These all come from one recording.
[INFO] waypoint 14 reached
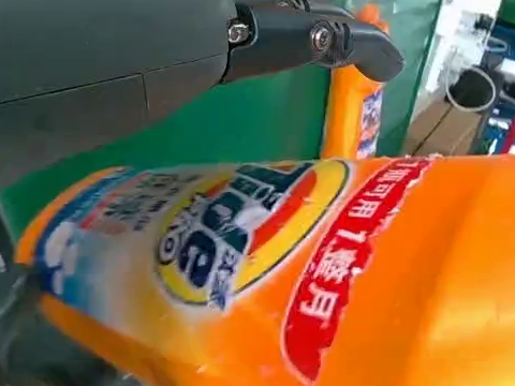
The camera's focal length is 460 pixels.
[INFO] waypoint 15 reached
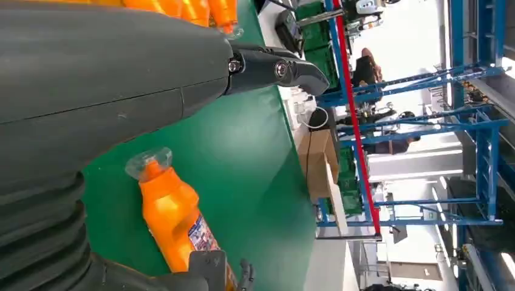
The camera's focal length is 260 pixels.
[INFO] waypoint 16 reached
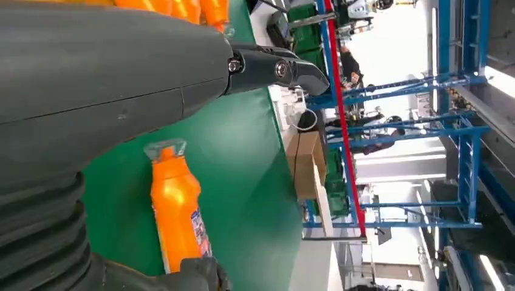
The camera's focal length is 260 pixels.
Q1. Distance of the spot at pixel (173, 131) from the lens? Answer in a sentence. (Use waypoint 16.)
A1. The spot at pixel (173, 131) has a depth from the camera of 45.5 centimetres.

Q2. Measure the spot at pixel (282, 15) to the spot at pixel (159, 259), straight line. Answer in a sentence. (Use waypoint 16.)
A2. The distance from the spot at pixel (282, 15) to the spot at pixel (159, 259) is 94.4 centimetres.

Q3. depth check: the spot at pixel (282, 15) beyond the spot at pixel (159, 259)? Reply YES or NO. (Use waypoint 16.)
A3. YES

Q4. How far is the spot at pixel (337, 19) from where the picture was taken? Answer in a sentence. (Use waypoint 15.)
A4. The distance from the camera to the spot at pixel (337, 19) is 212.9 centimetres.

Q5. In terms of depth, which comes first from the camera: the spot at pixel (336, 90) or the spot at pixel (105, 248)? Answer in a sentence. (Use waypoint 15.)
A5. From the camera's viewpoint, the closer of the spot at pixel (336, 90) and the spot at pixel (105, 248) is the spot at pixel (105, 248).

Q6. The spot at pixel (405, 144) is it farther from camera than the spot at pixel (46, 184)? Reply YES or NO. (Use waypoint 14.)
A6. YES

